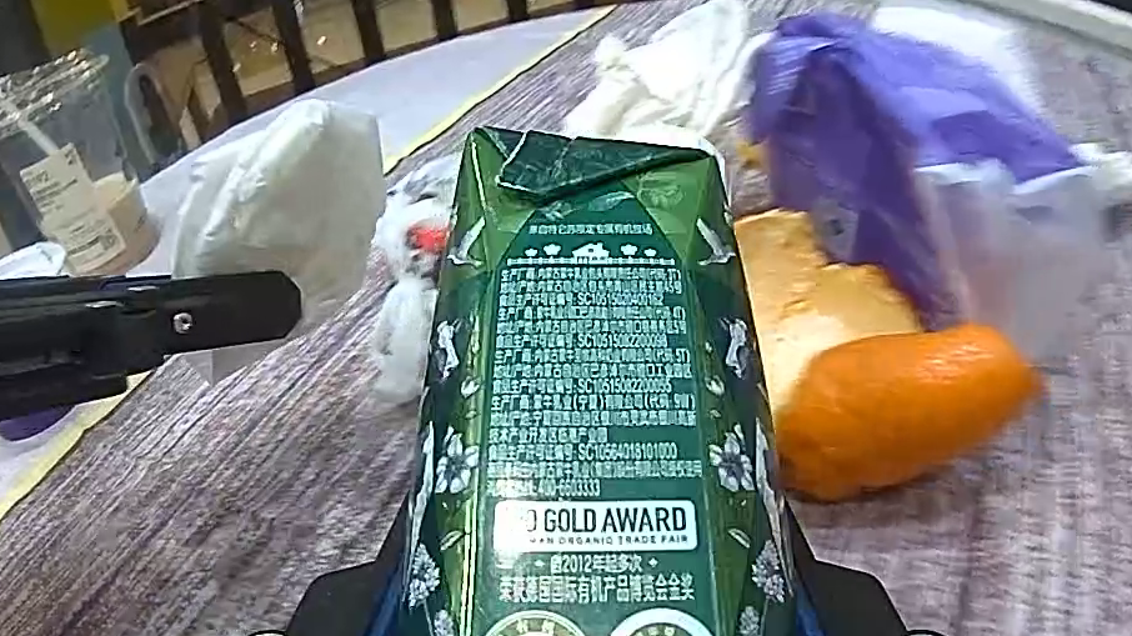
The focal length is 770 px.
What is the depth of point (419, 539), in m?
0.088
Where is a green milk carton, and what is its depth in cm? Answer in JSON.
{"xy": [596, 509], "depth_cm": 8.8}
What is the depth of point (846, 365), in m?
0.178
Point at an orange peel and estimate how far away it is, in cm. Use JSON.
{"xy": [895, 387], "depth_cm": 17.0}
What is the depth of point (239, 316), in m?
0.174
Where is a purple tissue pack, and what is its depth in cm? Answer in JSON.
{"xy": [883, 163], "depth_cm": 20.8}
